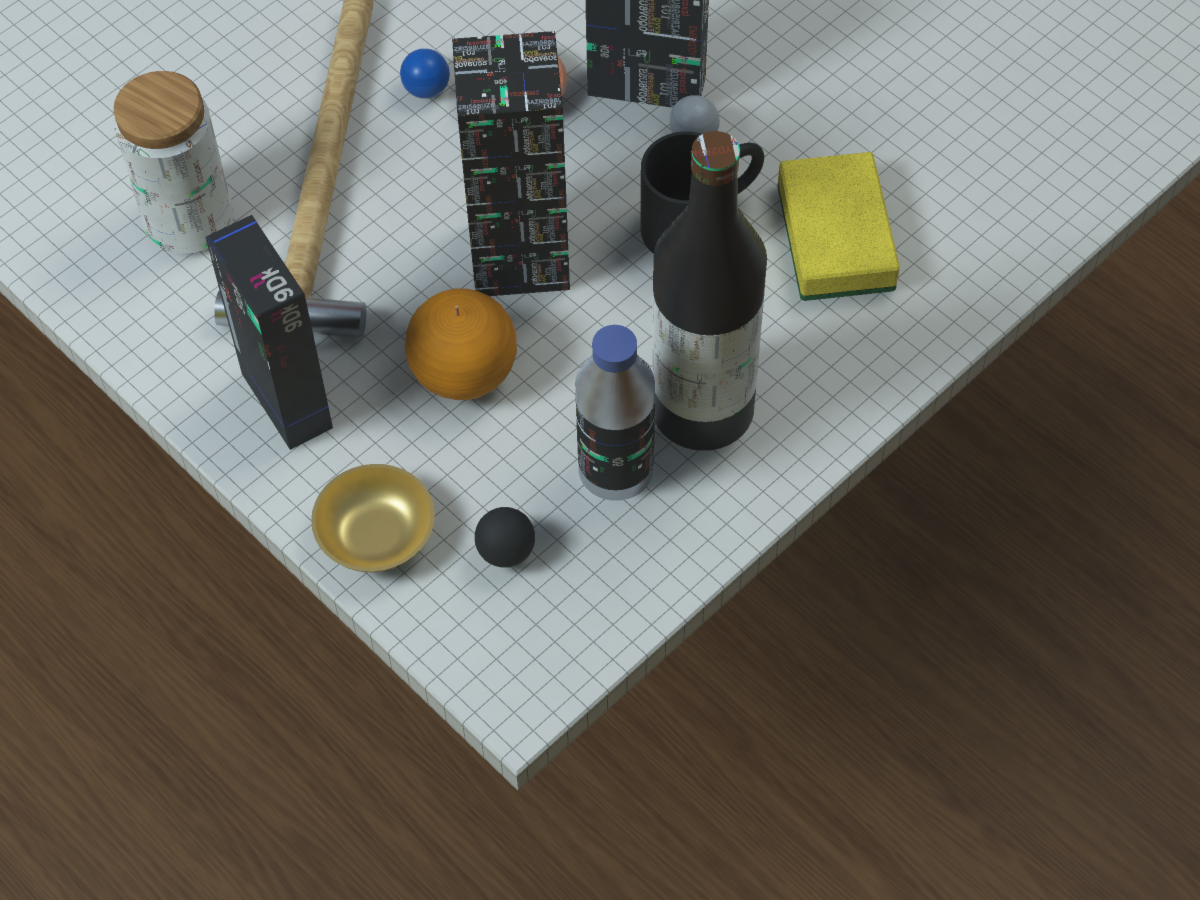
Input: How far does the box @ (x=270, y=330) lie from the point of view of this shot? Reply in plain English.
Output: About 1.54 m.
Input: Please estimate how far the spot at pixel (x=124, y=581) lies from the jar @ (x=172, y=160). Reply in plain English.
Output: ~0.88 m
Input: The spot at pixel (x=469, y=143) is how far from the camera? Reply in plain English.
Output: Somewhere near 1.58 m.
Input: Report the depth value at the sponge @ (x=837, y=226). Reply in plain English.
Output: Looks like 1.73 m.
